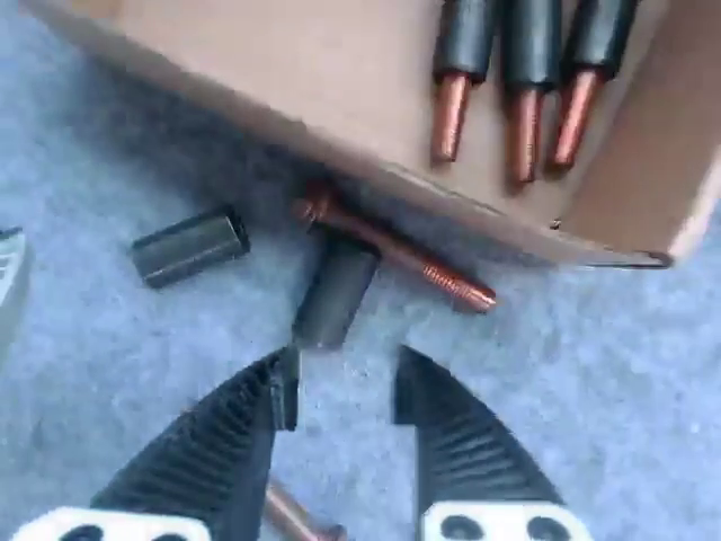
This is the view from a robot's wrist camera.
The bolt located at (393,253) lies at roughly 0.17 m from the camera.
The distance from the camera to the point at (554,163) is 0.17 m.
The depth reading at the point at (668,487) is 0.17 m.
